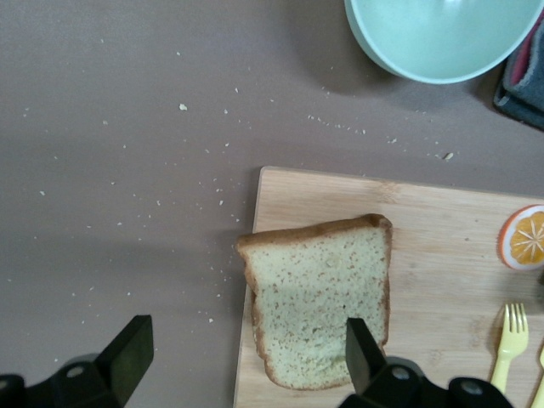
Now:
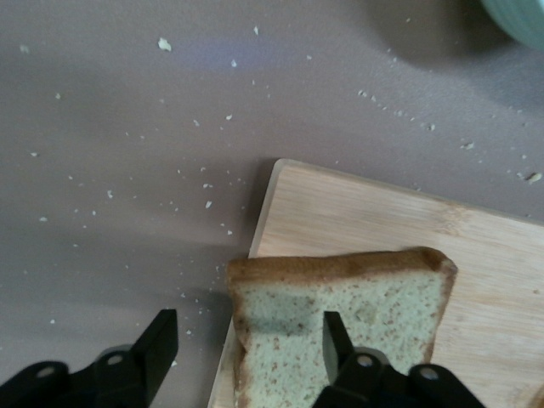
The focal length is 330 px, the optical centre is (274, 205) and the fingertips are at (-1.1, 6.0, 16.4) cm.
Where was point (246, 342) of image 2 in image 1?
[255, 288]
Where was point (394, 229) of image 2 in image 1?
[347, 204]
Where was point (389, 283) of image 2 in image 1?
[345, 238]
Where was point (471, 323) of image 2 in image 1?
[422, 268]
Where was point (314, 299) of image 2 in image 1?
[295, 254]
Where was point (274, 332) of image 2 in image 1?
[272, 279]
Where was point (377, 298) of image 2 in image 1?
[339, 250]
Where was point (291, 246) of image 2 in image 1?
[277, 222]
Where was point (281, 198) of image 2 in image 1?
[266, 191]
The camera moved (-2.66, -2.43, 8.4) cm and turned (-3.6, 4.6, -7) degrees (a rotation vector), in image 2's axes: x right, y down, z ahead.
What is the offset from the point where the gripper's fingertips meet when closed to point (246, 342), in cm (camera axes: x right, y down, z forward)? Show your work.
In image 1: (255, 288)
Lens distortion: small
Without the rotation = (255, 288) rotated by (3.6, -4.6, 7) degrees = (220, 262)
Parallax in y = 262 − 342 = -80 px
Pixels from centre = 262 − 205 = 57 px
Depth = (focal length × move down − pixels from centre × move ahead) / parallax = (330 × (-2.43) − 57 × 8.4) / (-80) = (-801.9 − 478.8) / (-80) = -1280.7 / (-80) = 16.0 cm
Right of the camera = (x − centre x) × depth / focal length = (246 − 274) × 16.0 / 330 = -1.4 cm
Down from the camera = (y − centre y) × depth / focal length = (342 − 205) × 16.0 / 330 = 6.6 cm
Offset = (right, down, depth) − fingertips = (-1.4, 6.6, 16.0) − (-1.1, 6.0, 16.4) = (-0.3, 0.6, -0.4) cm
Would the fingertips close on that exact spot? yes
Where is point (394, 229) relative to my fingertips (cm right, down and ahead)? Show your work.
In image 1: (347, 204)
Lens distortion: small
Without the rotation = (347, 204) rotated by (3.6, -4.6, 7) degrees = (321, 191)
Parallax in x = 321 − 394 = -73 px
Pixels from centre = 321 − 274 = 47 px
Depth = (focal length × move right − pixels from centre × move ahead) / parallax = (330 × (-2.66) − 47 × 8.4) / (-73) = (-877.8 − 394.8) / (-73) = -1272.6 / (-73) = 17.4 cm
Right of the camera = (x − centre x) × depth / focal length = (394 − 274) × 17.4 / 330 = 6.3 cm
Down from the camera = (y − centre y) × depth / focal length = (229 − 205) × 17.4 / 330 = 1.3 cm
Offset = (right, down, depth) − fingertips = (6.3, 1.3, 17.4) − (-1.1, 6.0, 16.4) = (7.4, -4.7, 1.0) cm
Would the fingertips close on that exact spot? no
